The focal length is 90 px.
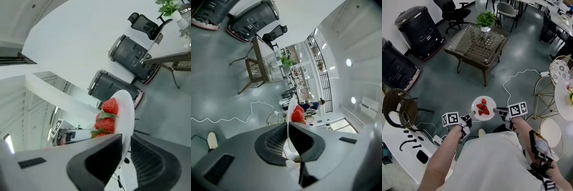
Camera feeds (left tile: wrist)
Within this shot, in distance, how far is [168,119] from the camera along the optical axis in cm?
79.6

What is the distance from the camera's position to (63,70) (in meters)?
2.49

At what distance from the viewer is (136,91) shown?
1693 mm

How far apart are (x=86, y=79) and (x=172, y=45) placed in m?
2.17

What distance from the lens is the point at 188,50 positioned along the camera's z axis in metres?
0.24

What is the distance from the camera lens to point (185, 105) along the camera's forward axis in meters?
0.62

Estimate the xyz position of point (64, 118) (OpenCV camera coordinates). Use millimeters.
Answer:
(-1813, 1315, 5228)

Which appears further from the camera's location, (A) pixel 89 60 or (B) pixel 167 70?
(A) pixel 89 60

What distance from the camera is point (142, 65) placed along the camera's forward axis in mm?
1478

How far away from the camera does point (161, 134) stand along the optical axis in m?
0.81

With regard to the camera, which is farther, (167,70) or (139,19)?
(139,19)

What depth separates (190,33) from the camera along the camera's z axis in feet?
0.85

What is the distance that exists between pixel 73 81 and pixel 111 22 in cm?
183.7

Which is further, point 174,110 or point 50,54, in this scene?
point 50,54

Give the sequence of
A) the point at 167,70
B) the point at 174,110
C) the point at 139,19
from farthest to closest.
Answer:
the point at 139,19
the point at 167,70
the point at 174,110

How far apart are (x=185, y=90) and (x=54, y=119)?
561.6 centimetres

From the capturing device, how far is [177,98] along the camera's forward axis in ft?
2.52

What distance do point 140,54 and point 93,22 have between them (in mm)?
1511

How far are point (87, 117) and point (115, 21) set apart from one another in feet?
7.76

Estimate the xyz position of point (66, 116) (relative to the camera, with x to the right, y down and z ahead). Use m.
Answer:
(-1.704, 1.160, 5.139)

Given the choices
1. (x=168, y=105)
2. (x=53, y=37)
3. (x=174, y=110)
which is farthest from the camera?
(x=53, y=37)

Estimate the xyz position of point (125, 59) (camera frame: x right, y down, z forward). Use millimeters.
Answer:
(543, -699, 1535)

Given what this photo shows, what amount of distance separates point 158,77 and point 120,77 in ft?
3.37
